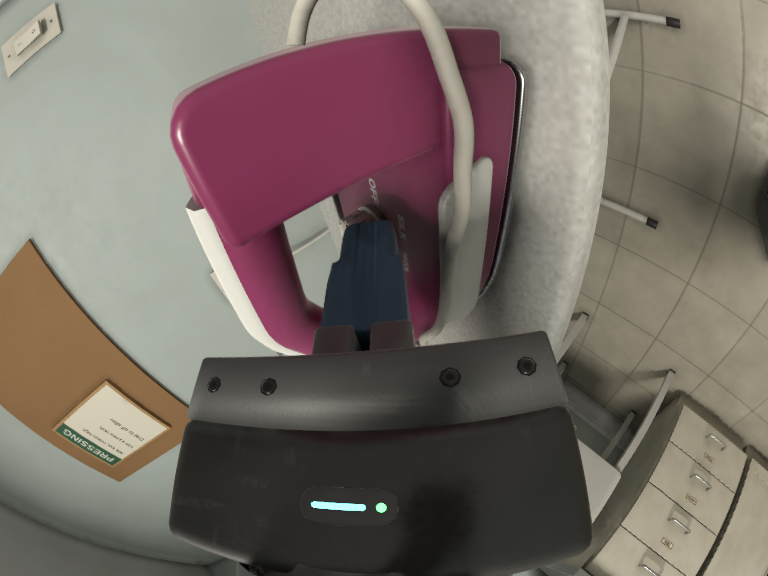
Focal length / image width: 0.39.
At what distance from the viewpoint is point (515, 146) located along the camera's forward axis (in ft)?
0.37

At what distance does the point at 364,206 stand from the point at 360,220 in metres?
0.01

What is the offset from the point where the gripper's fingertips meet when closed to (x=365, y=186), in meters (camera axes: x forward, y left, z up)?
(0.026, 0.007, 0.042)

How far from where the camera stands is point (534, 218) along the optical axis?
13.4 centimetres

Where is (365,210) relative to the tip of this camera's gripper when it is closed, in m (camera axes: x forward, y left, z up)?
(0.030, 0.007, 0.029)

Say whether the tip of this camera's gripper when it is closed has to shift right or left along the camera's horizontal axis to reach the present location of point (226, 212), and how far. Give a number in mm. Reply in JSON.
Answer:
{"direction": "left", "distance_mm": 34}

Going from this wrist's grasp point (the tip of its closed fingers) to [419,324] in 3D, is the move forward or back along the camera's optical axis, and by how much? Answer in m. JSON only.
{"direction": "forward", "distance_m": 0.078}

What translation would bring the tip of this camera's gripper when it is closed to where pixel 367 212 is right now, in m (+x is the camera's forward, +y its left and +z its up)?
(0.029, 0.005, 0.027)

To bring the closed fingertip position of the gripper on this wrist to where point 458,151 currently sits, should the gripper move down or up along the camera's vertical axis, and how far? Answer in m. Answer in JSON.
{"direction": "up", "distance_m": 0.025}

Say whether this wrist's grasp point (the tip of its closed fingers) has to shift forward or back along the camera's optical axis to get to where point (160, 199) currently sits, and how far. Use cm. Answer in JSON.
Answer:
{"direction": "forward", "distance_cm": 24.0}

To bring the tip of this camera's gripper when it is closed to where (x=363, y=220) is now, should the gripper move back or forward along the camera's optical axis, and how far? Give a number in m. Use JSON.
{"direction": "forward", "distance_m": 0.024}

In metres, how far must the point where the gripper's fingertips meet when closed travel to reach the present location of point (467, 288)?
0.06

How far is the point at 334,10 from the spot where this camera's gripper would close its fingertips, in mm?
184

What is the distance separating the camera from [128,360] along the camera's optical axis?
1.397ft

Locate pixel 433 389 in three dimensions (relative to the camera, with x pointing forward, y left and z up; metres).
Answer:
(0.060, -0.011, -0.022)

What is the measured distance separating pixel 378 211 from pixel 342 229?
0.079ft

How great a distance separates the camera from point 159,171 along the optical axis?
1.147 feet

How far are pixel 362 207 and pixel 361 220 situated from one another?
1.3 cm

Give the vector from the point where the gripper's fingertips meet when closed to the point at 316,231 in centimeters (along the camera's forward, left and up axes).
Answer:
(44.8, 13.2, 9.9)

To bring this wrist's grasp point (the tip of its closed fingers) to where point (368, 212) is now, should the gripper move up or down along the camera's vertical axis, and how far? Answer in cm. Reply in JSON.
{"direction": "up", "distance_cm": 2.7}
